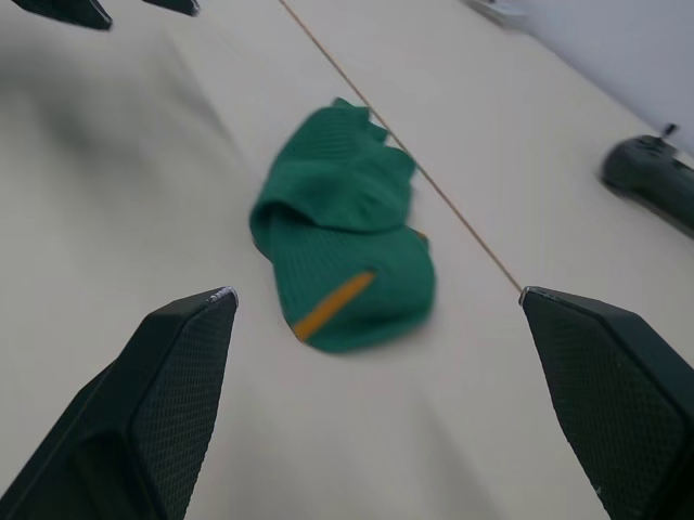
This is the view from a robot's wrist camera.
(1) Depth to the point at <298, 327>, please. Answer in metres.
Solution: 0.180 m
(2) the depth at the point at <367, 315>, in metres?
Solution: 0.190 m
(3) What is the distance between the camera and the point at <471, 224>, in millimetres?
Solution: 268 mm
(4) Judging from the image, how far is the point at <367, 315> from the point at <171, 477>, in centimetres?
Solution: 13.0 cm
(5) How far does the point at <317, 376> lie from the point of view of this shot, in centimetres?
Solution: 17.1 cm
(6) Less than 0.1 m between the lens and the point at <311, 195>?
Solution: No
